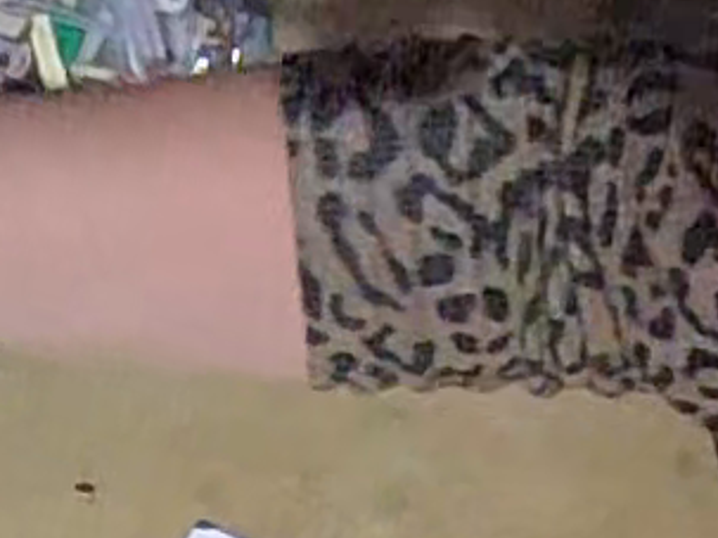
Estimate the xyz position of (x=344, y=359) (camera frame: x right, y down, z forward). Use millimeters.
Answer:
(-4, 23, 372)

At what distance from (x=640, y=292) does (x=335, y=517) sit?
0.158 m

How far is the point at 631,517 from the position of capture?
0.446m

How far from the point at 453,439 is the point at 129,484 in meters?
0.104

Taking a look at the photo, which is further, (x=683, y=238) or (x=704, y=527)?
(x=704, y=527)

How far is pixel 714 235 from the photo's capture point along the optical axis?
1.011ft

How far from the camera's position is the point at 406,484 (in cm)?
45.6

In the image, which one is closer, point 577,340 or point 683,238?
point 683,238

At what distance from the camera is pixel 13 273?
35.3 cm

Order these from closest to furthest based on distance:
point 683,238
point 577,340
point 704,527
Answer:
point 683,238 < point 577,340 < point 704,527

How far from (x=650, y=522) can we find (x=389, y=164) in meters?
0.165

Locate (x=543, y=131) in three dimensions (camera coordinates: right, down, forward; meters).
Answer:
(0.044, -0.033, 0.347)

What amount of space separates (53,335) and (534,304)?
0.119 meters

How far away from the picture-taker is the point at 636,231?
0.327 meters

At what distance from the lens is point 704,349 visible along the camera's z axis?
33.0 cm

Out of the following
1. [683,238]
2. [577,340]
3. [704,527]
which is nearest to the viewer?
[683,238]

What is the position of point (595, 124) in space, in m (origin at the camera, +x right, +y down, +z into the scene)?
(0.054, -0.033, 0.335)

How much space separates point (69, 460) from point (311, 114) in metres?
0.178

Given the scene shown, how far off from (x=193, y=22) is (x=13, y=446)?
19.4 centimetres

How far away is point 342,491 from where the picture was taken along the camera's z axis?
0.457m

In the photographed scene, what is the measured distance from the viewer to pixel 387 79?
35.2 centimetres

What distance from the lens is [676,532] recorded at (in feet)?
1.446

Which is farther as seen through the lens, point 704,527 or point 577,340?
point 704,527
